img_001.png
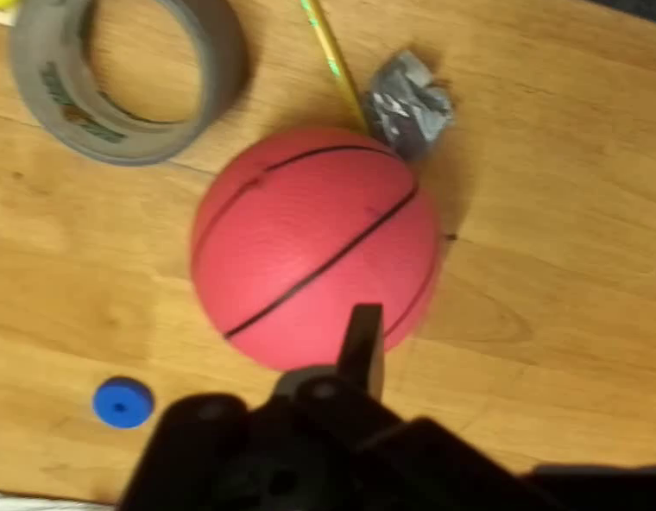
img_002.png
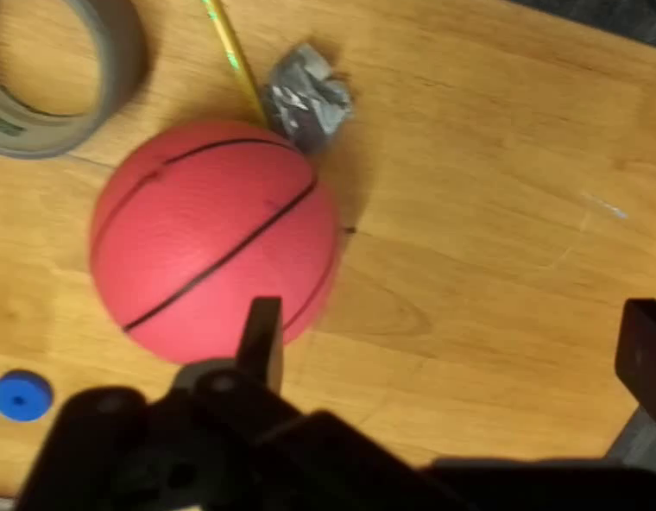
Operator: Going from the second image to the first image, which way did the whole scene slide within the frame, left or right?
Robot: Right
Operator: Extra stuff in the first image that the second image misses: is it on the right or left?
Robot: Left
